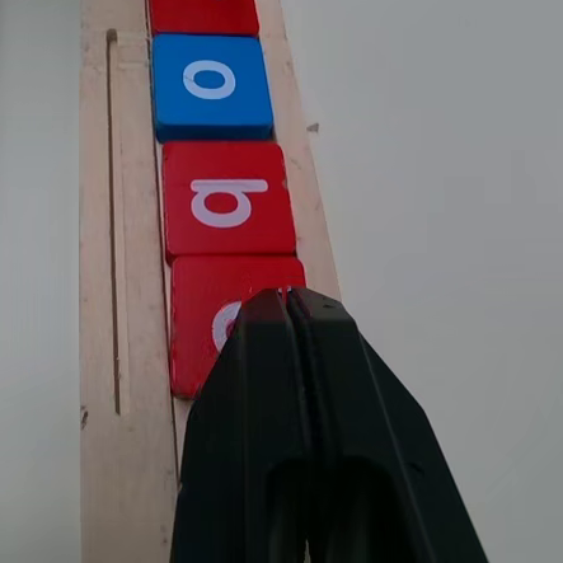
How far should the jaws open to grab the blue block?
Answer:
3.2 centimeters
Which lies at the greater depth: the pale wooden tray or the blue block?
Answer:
the blue block
